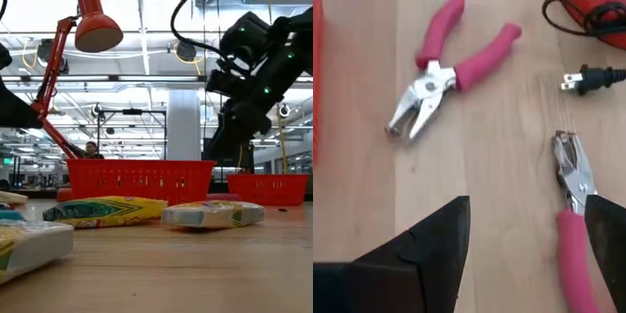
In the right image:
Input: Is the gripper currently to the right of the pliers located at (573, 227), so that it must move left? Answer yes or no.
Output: no
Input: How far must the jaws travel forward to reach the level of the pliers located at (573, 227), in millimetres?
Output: approximately 62 millimetres
